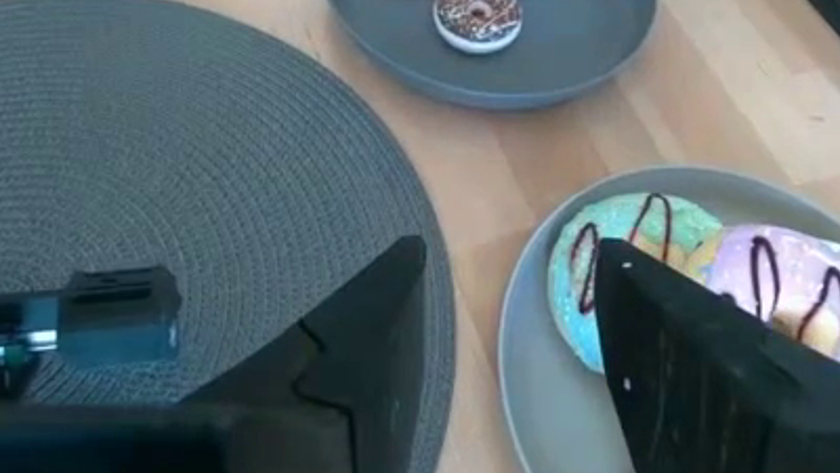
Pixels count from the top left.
Q1. What left-right shift would put the TCP in line with the grey plate at (591, 9)?
A1. Right 2.7 inches.

Q2. In this image, how far are the gripper's fingertips from the sprinkled donut at (479, 13)?
A2. Approximately 11.1 inches.

Q3. Along the gripper's forward direction, how far do the fingertips have left to the grey plate at (591, 9)?
A3. Approximately 12.5 inches.

